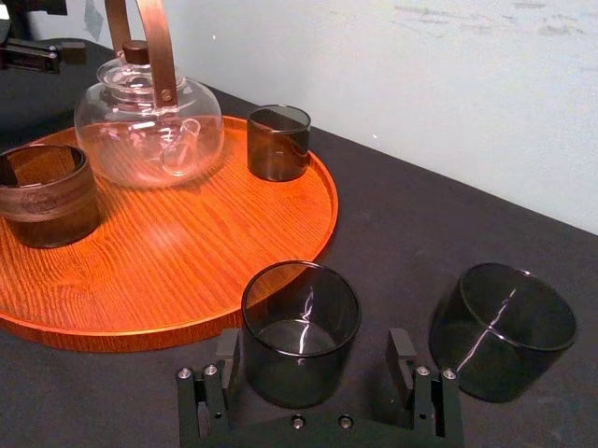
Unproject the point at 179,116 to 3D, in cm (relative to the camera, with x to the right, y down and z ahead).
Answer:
(-10.9, -10.3, 33.0)

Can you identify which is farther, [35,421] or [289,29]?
[289,29]

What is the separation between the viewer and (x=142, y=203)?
34.6 cm

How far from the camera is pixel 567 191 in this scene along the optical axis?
37.9 cm

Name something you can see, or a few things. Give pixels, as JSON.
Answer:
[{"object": "glass", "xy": [302, 328]}]

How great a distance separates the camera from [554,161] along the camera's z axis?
374mm

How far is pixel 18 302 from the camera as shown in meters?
0.248

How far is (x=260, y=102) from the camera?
0.573m

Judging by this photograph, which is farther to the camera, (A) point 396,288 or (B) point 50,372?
(A) point 396,288

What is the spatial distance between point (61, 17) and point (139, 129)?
722mm

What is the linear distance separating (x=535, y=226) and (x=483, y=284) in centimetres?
17.9

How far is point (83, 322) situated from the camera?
0.792 ft

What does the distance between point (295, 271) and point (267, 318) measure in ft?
0.133

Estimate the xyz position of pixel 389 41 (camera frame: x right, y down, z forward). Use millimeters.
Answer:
(100, -214, 415)

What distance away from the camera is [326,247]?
31.1cm

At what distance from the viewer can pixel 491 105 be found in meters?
0.384

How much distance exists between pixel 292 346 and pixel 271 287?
43mm

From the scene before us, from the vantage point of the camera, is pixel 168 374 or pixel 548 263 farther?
pixel 548 263
